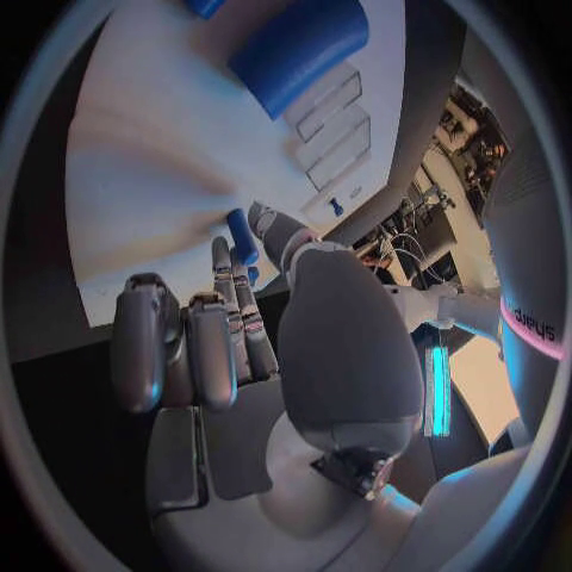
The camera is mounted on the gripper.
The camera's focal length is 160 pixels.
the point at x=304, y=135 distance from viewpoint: 95 millimetres
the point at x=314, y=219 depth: 241 millimetres
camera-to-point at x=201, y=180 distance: 98 millimetres
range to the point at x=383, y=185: 271 millimetres
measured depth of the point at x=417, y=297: 351 millimetres
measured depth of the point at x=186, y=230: 127 millimetres
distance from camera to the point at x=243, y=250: 124 millimetres
